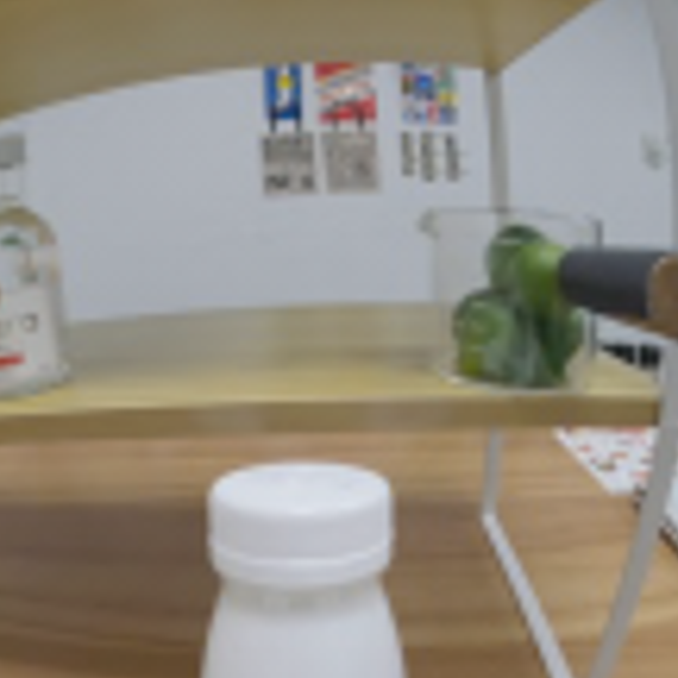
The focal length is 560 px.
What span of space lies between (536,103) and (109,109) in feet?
5.255

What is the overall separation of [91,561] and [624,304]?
0.360m

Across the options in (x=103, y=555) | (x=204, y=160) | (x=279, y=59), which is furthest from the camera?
(x=204, y=160)

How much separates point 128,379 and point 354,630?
134 mm

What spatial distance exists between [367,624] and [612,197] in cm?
226.9

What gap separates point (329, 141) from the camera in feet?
6.267

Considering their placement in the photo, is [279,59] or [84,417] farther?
[279,59]

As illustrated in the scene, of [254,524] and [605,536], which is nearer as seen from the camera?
[254,524]

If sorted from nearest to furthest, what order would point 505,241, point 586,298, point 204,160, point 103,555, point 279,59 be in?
point 586,298 < point 505,241 < point 279,59 < point 103,555 < point 204,160

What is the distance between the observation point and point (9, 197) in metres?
0.172

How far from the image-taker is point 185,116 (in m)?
1.867

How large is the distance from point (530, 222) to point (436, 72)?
2006mm

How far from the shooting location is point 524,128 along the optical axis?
191.4 centimetres

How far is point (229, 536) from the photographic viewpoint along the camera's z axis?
0.086 m

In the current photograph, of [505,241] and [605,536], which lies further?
[605,536]

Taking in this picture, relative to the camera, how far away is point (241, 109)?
1.874 metres

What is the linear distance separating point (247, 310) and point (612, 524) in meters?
0.314

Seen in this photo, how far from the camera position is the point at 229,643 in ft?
0.284

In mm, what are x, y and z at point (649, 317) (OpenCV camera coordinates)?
(68, -8, 106)

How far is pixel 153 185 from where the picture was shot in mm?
1911

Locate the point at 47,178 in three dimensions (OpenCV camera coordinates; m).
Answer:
(-1.105, -0.683, 1.876)

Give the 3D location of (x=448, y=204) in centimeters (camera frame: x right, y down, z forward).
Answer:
(40.6, -50.9, 196.8)

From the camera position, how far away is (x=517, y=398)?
159 mm
